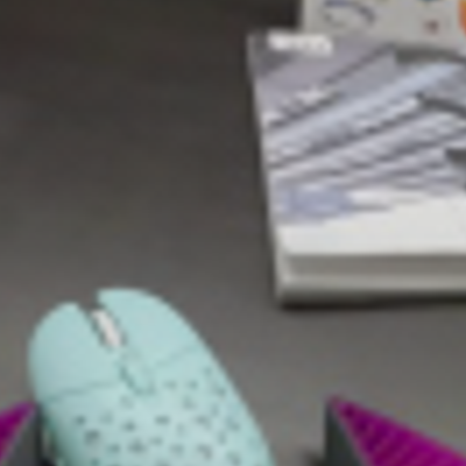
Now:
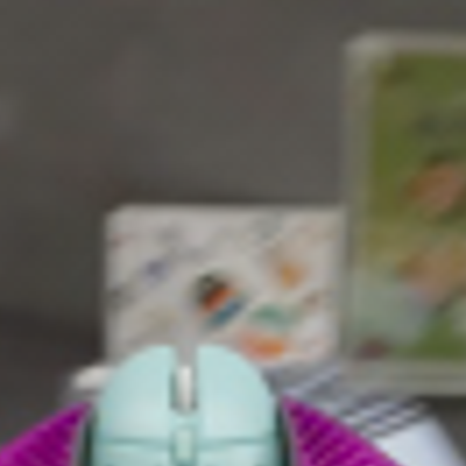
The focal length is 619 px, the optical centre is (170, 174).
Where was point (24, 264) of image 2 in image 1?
out of view
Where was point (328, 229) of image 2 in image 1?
out of view
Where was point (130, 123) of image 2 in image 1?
out of view
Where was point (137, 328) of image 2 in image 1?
out of view
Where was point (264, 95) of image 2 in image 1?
out of view
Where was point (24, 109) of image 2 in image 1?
out of view
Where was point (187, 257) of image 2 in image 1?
out of view
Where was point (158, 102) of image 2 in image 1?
out of view
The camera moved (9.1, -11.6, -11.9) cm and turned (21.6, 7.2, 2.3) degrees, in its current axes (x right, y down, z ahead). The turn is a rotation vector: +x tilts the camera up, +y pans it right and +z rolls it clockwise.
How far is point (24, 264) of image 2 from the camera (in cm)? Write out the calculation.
Same point in image 1: out of view, so can't triangulate
Depth by eye ≈ 66.8 cm
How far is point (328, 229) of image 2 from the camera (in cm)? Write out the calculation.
Same point in image 1: out of view, so can't triangulate
Depth by eye ≈ 57.1 cm
